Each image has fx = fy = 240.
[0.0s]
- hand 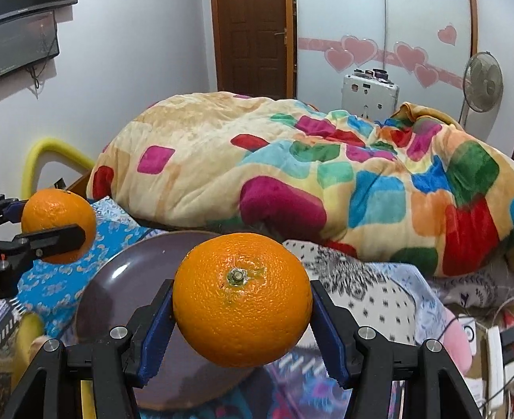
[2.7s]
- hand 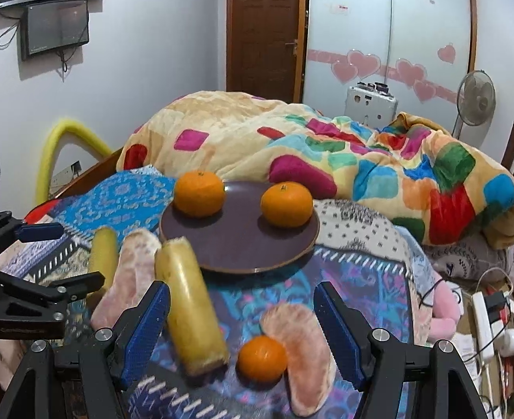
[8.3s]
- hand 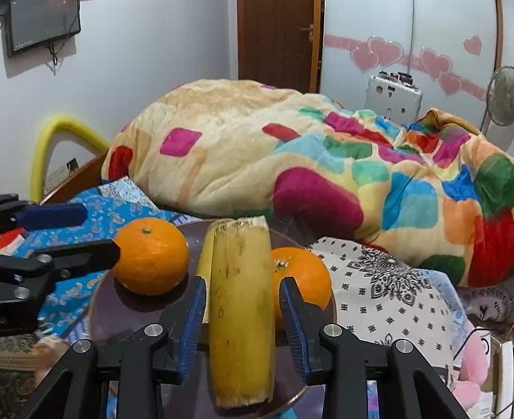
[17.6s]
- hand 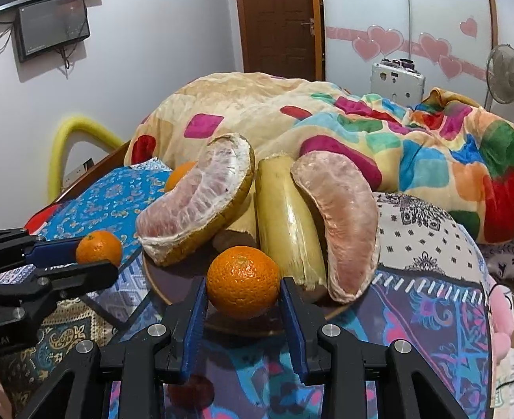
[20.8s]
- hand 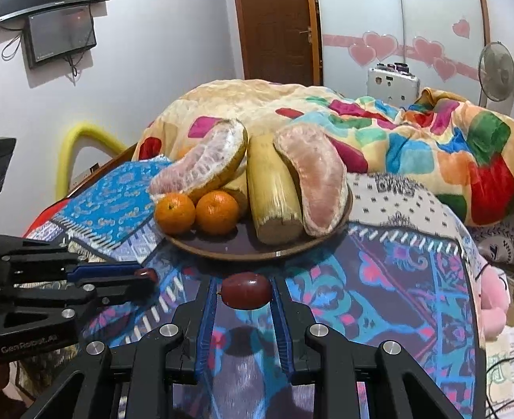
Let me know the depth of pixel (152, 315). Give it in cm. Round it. 15 cm.
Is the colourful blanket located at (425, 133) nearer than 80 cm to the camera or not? Yes.
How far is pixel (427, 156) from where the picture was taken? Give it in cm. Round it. 43 cm.
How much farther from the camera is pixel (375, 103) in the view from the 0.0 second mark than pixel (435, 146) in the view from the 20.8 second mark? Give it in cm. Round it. 86 cm.
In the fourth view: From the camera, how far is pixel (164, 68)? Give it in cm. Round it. 149 cm.
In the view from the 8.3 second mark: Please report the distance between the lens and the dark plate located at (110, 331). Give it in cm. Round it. 15 cm.
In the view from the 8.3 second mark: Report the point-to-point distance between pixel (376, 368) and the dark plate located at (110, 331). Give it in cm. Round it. 18 cm.
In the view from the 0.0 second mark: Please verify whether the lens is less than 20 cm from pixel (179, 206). No.
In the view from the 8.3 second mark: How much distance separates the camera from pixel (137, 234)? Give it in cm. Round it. 17 cm.
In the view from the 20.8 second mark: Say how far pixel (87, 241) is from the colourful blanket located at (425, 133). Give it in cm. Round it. 75 cm.
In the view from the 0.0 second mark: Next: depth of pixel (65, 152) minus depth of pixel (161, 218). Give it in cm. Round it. 53 cm.
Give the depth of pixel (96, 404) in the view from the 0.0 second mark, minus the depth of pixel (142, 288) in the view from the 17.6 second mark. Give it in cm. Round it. -14 cm.
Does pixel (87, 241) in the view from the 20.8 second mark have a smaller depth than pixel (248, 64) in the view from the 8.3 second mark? Yes.
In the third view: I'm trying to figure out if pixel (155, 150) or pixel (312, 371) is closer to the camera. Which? Pixel (312, 371).
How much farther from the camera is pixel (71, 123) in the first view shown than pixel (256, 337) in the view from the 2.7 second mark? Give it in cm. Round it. 87 cm.
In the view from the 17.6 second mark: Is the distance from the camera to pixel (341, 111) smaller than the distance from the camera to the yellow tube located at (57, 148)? Yes.
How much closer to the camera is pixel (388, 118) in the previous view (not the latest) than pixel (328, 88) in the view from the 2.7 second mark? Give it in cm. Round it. 110 cm.
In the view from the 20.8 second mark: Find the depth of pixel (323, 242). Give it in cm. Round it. 20 cm.
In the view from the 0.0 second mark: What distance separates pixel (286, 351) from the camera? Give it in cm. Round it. 9 cm.
